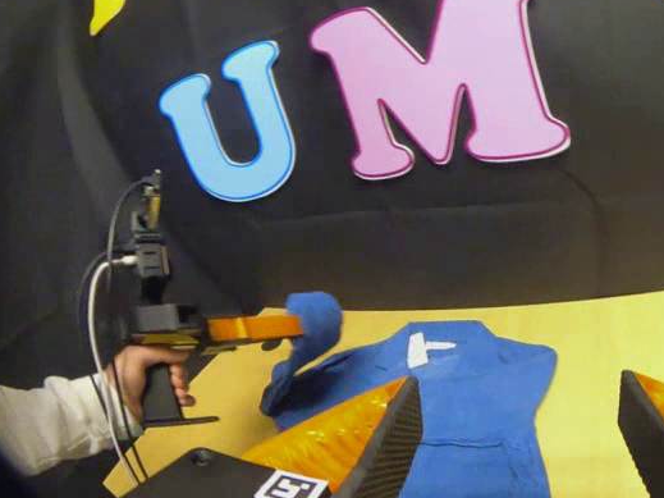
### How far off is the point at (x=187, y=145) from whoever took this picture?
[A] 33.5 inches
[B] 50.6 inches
A

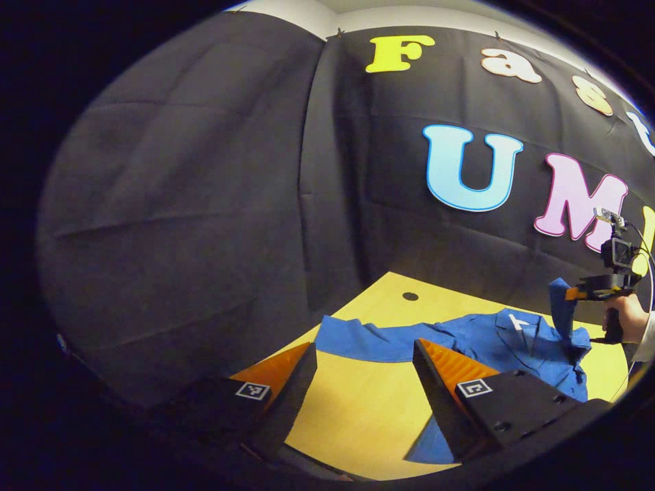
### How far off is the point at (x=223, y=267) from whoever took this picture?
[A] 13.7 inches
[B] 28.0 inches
B

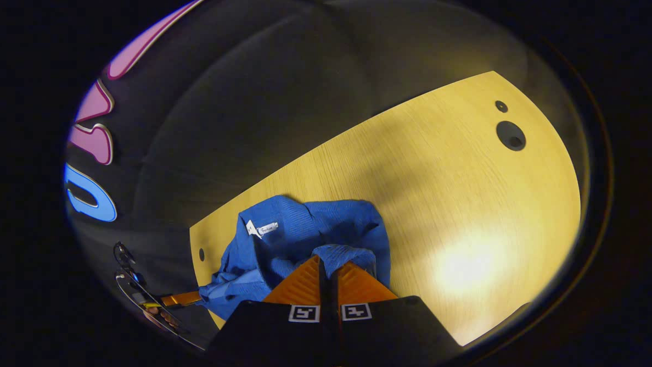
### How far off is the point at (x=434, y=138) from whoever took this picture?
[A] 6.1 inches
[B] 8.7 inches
B

